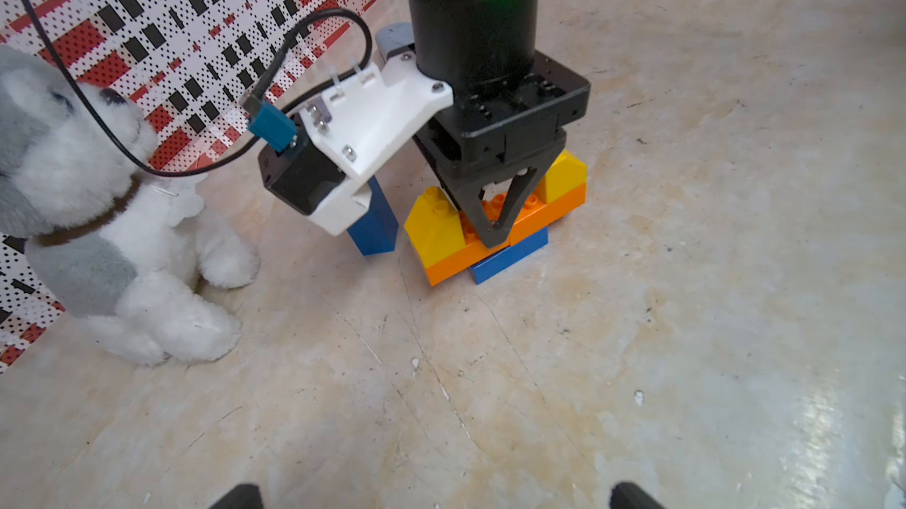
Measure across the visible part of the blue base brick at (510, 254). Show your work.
True size ≈ 6.4 cm
Edge pixels: (473, 276), (548, 232)
Size in pixels = √((548 − 473)² + (276 − 232)²) = 87 px
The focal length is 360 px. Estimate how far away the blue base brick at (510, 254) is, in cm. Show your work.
Depth = focal length × true size / size in pixels = 360 × 6.4 / 87 = 26.5 cm
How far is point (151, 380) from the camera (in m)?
0.332
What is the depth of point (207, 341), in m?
0.306
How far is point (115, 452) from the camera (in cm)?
30.1
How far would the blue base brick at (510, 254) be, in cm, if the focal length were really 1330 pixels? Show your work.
Depth = focal length × true size / size in pixels = 1330 × 6.4 / 87 = 97.8 cm
